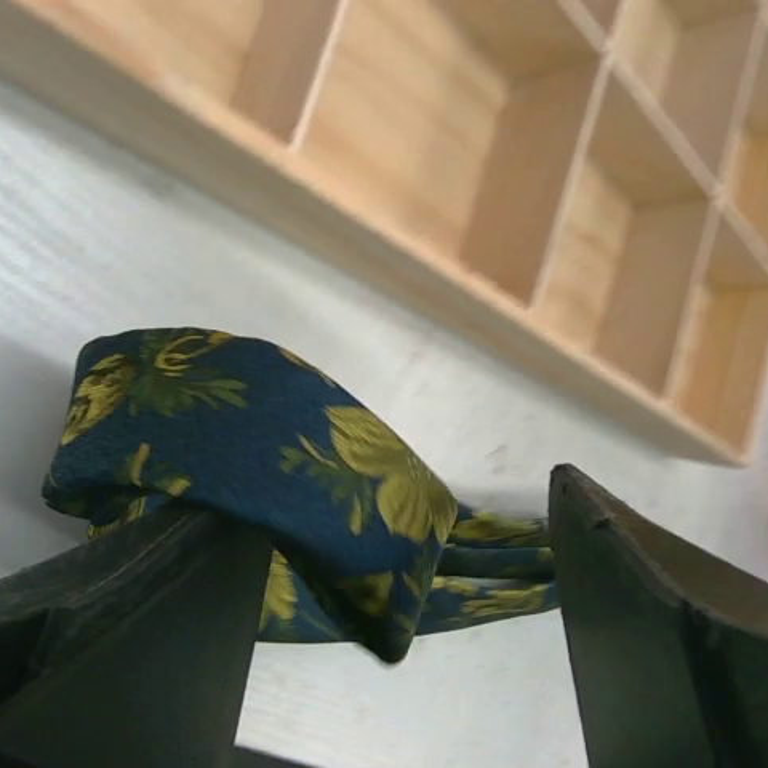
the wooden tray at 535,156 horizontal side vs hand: right
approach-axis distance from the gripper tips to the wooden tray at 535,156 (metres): 0.163
